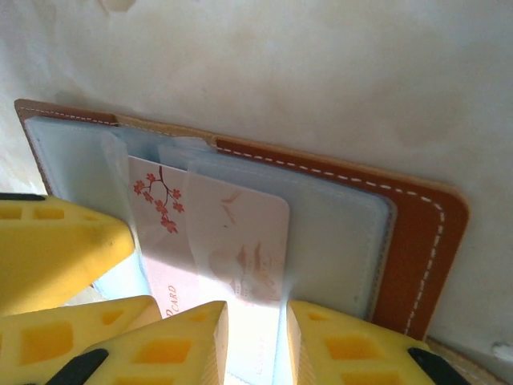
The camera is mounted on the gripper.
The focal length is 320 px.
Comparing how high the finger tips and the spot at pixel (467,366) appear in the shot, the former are higher.
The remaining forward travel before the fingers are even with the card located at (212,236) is 1 centimeter.
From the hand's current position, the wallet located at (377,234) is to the right.
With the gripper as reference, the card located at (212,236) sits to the left.
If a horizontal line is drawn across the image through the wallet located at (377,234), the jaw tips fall below it.
